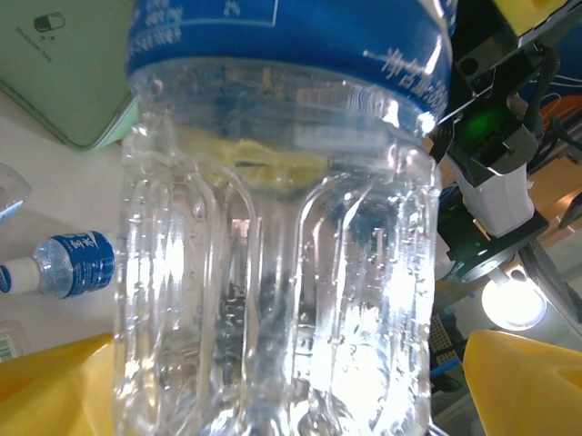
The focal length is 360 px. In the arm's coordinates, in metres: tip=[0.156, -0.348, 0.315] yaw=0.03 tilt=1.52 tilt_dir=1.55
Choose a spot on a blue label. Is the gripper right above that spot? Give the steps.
Blue label: pixel (92, 254)
Going straight down, the gripper lands: below the picture
Offset right in the picture ≈ -0.061 m
Offset up in the picture ≈ 0.222 m
Picture right, in the arm's axes = (cos(yaw), sin(yaw)) = (cos(0.03), sin(0.03)) = (1.000, 0.030)
Picture up, in the arm's axes = (-sin(yaw), cos(yaw)) = (-0.030, 1.000)
Move = offset right * picture right + offset up * picture up = -0.061 * (1.000, 0.030) + 0.222 * (-0.030, 1.000) = (-0.068, 0.220) m
New position = tip + move = (0.156, -0.348) + (-0.068, 0.220) = (0.088, -0.128) m
Distance to move = sqrt((-0.068)^2 + 0.220^2) = 0.230 m
Lined up (within 0.02 m)? 0.230 >= 0.02, so no
